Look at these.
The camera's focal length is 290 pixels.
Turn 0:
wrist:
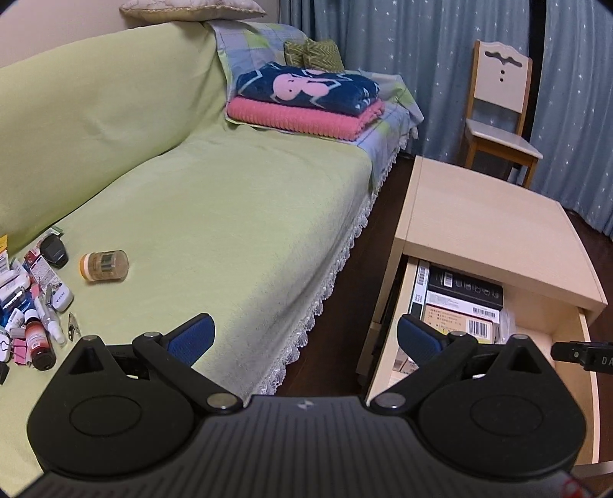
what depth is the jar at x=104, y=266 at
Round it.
0.35 m

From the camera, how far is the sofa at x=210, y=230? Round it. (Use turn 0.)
0.48 m

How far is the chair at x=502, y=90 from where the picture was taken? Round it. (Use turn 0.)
1.09 m

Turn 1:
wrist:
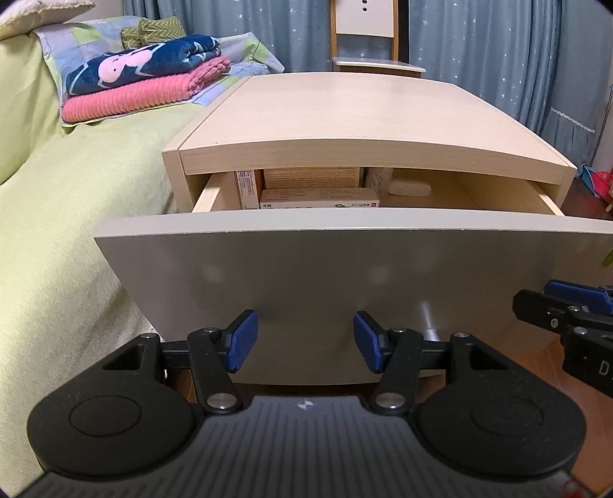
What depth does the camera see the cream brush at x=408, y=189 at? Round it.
0.35 m

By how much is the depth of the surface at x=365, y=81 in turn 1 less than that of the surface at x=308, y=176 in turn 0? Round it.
0.27 m

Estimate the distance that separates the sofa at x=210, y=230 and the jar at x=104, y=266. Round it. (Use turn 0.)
0.20 m

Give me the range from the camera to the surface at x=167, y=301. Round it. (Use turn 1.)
0.15 m

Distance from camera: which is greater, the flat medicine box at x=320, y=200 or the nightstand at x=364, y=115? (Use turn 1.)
the flat medicine box

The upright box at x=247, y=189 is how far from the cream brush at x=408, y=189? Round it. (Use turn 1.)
0.20 m

